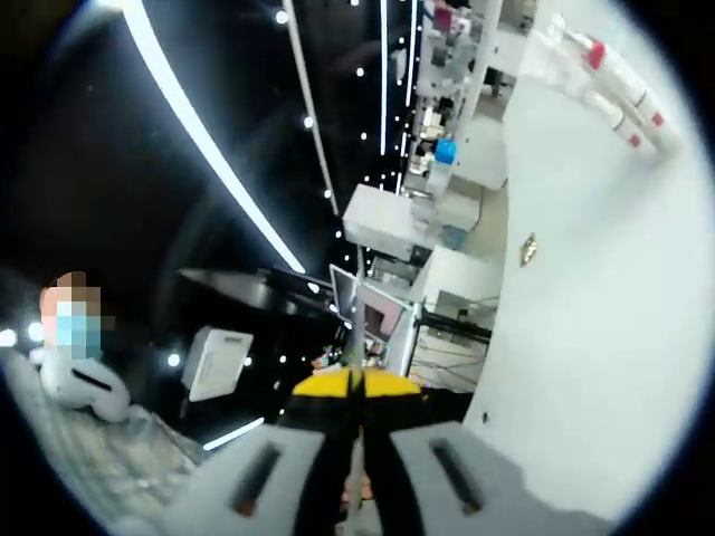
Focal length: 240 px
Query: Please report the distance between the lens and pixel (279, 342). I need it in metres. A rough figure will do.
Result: approx. 4.1 m
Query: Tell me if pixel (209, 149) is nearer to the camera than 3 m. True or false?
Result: true
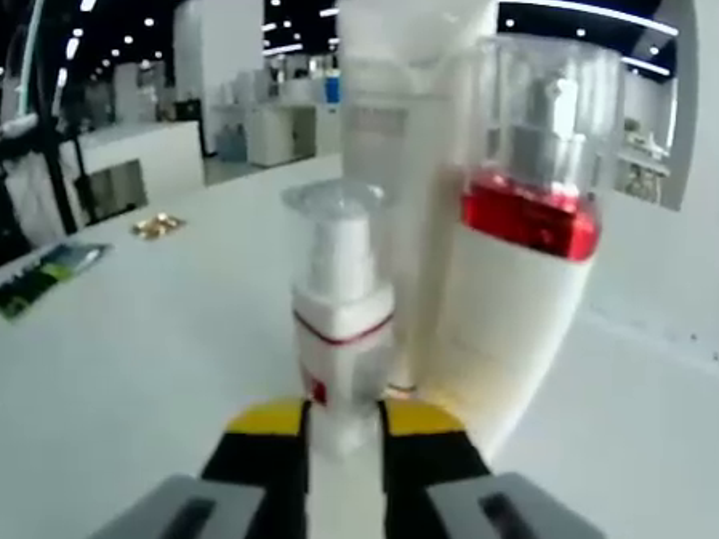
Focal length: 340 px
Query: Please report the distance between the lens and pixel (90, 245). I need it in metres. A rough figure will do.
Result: approx. 0.3 m
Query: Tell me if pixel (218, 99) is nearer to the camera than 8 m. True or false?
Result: true
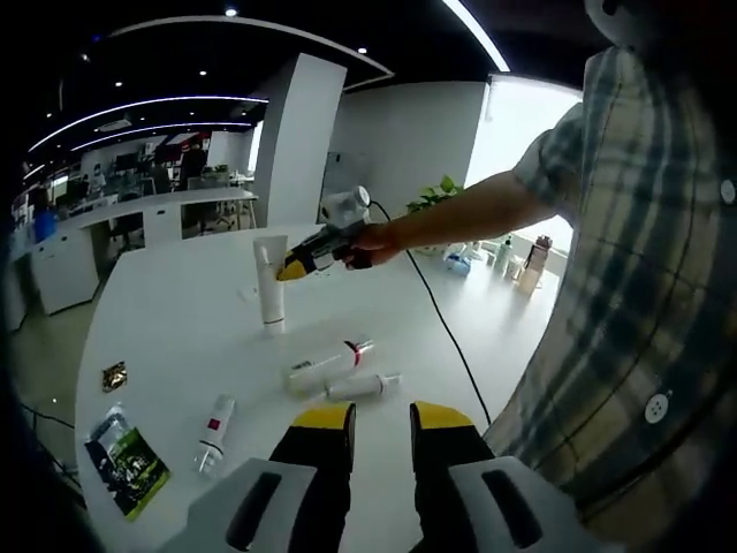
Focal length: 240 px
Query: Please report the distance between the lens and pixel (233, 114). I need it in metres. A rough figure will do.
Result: approx. 3.7 m
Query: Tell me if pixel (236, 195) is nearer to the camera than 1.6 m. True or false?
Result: false
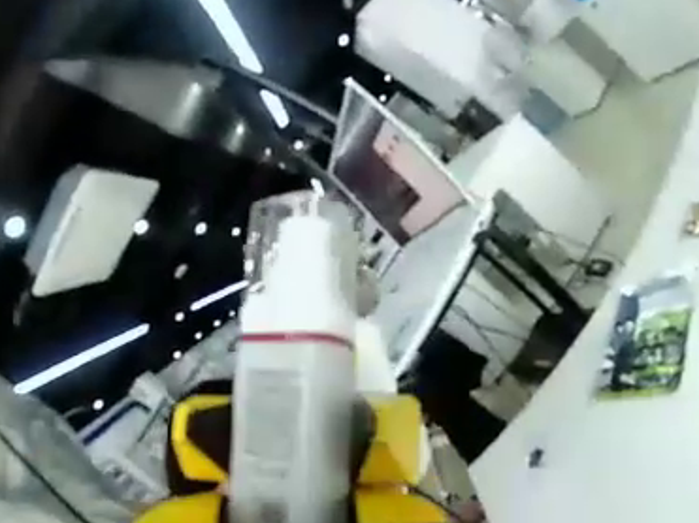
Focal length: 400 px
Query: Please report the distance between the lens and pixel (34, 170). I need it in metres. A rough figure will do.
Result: approx. 1.8 m
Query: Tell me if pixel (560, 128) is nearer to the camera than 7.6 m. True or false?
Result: true
